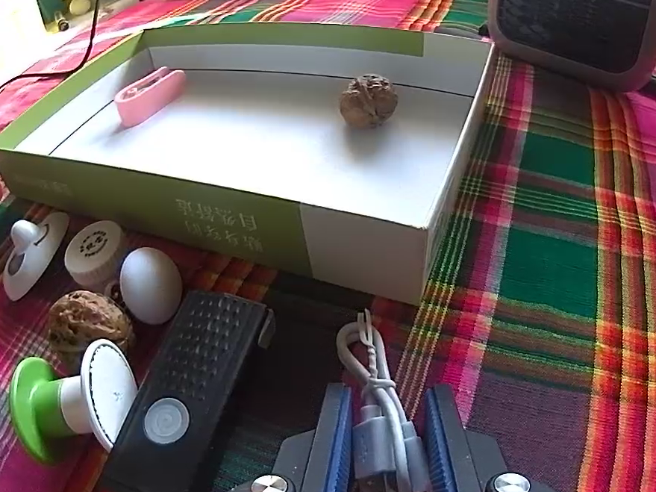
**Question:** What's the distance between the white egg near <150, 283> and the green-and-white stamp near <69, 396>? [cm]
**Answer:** Roughly 4.5 centimeters in a straight line.

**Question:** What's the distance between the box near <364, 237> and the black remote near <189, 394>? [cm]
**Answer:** Roughly 6.5 centimeters in a straight line.

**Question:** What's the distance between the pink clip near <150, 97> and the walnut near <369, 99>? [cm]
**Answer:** Roughly 13.4 centimeters in a straight line.

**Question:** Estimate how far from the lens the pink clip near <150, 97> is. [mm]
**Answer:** I'd say 226 millimeters.

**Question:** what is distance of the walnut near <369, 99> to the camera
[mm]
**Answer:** It's about 197 millimeters away.

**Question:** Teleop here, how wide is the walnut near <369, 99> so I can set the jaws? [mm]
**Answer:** I'd say 28 millimeters.

